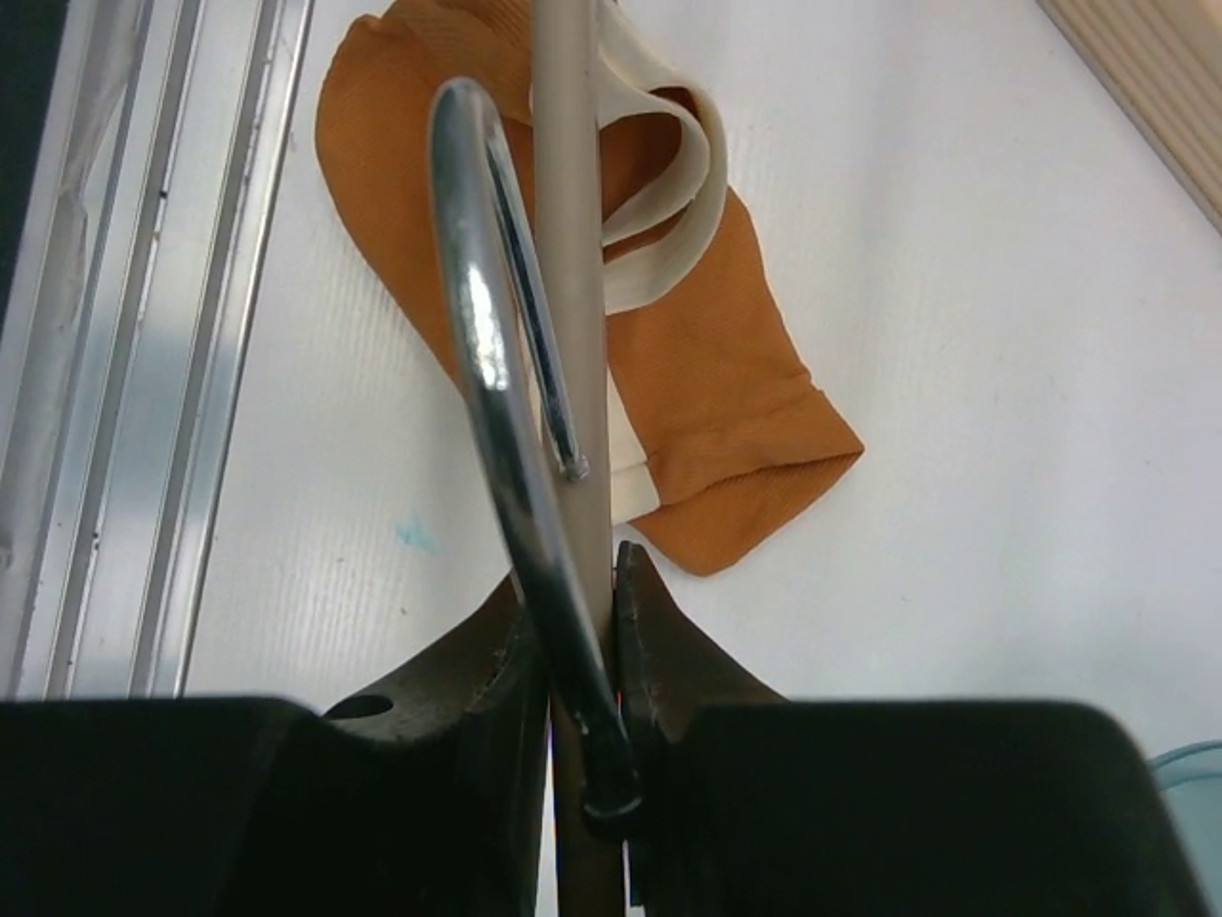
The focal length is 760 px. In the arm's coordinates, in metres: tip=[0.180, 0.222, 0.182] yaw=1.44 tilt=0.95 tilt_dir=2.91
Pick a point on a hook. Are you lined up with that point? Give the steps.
Hook: pixel (487, 325)
Going straight down, the gripper lands at: (588, 561)
Error right in the image ≈ -0.017 m
Error up in the image ≈ 0.027 m
Image right, in the arm's axes = (cos(yaw), sin(yaw)) = (cos(1.44), sin(1.44)) = (0.130, 0.991)
Image up, in the arm's axes = (-sin(yaw), cos(yaw)) = (-0.991, 0.130)
Move = error right × image right + error up × image up = -0.017 × (0.130, 0.991) + 0.027 × (-0.991, 0.130) = (-0.029, -0.013) m
Target = tip + move = (0.180, 0.222) + (-0.029, -0.013) = (0.151, 0.209) m
Length of the move = √((-0.029)² + (-0.013)²) = 0.032 m
Lined up (within 0.02 m)? 0.032 ≥ 0.02, so no
